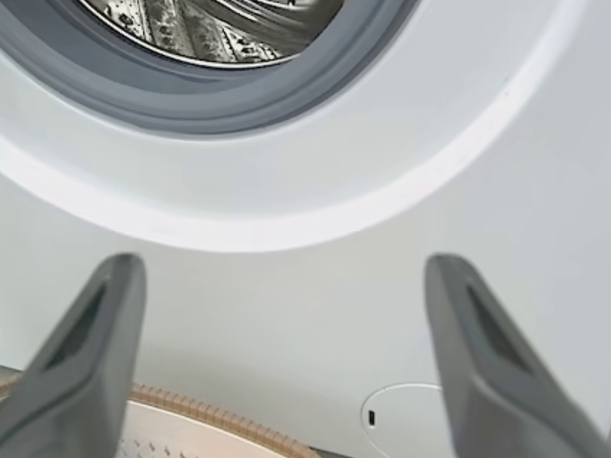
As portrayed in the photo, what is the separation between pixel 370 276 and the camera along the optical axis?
1.517 feet

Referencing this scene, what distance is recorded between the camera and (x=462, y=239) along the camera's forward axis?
1.384ft

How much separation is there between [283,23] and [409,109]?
41.0 cm

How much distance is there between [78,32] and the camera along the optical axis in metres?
0.49

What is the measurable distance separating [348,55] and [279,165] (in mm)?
89

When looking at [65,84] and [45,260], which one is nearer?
[65,84]

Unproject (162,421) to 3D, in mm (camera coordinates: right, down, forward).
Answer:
(-103, 137, 506)

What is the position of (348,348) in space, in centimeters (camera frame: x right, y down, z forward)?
(2.9, 8.5, 51.0)

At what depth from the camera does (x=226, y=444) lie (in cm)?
48.9

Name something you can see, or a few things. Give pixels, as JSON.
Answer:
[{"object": "grey rubber ring", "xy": [163, 84]}]

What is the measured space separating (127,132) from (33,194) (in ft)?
0.32

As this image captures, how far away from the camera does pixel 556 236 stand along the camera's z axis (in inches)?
15.83

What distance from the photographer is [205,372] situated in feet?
1.90

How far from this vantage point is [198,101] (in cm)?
45.0

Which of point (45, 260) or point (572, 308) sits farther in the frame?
point (45, 260)

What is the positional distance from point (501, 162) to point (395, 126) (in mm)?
64

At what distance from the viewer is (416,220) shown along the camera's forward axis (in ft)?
1.39

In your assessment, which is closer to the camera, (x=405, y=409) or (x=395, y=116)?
(x=395, y=116)
